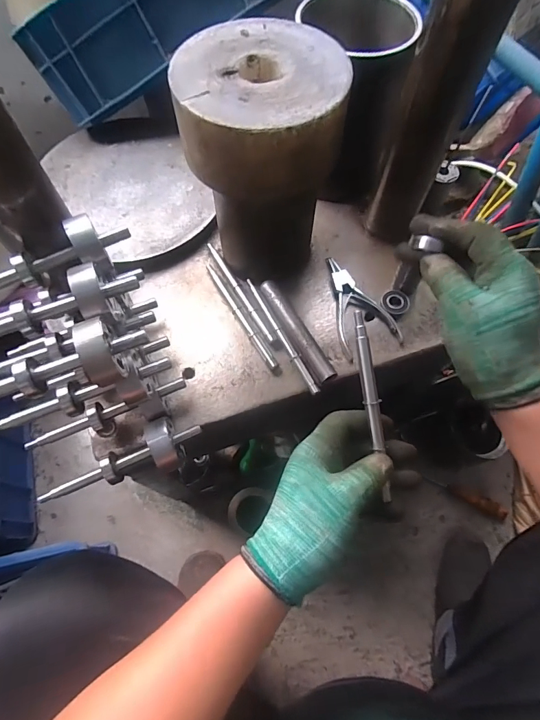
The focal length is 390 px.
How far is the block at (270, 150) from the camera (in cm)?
40.9
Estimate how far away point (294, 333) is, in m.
0.444
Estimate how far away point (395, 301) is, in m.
0.472
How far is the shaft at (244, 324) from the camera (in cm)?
46.9
